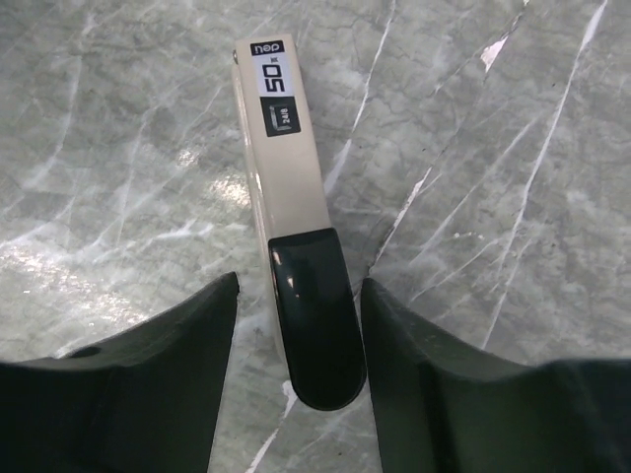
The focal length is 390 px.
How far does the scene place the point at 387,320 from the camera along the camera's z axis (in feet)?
0.327

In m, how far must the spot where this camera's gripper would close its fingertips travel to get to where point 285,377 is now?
0.068

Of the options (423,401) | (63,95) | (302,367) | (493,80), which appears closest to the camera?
(423,401)

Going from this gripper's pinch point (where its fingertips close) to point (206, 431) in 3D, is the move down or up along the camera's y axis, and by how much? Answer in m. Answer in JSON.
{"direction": "down", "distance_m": 0.038}

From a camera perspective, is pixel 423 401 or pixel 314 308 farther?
pixel 314 308

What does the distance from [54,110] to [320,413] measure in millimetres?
192

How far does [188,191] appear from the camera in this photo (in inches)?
7.20

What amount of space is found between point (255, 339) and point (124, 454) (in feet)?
0.398

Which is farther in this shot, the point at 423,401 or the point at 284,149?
the point at 284,149

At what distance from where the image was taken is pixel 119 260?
0.595 ft

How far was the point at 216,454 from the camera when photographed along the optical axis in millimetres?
191

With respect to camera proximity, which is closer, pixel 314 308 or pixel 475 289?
pixel 314 308

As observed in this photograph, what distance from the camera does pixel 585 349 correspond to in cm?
20.8

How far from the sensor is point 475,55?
0.193 metres

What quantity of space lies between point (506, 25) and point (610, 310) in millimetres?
162

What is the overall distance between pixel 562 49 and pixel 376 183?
12.1cm

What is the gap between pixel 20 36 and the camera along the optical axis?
172 millimetres

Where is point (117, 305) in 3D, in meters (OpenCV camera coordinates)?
(-0.093, 0.032, 0.182)

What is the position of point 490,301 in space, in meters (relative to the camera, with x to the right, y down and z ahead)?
(0.092, 0.032, 0.201)

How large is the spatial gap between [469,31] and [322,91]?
0.081 metres

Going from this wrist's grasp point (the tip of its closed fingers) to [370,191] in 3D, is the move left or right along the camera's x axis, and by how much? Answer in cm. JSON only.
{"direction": "right", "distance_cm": 3.4}

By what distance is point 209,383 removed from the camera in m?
0.114

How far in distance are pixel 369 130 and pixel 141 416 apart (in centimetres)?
15.9

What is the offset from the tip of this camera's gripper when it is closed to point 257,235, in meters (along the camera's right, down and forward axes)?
(-0.021, -0.020, 0.037)

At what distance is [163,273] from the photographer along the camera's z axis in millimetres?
184

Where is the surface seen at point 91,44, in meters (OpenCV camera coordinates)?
(-0.102, -0.089, 0.175)

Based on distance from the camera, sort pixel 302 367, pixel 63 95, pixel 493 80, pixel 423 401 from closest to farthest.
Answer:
pixel 423 401 → pixel 302 367 → pixel 63 95 → pixel 493 80
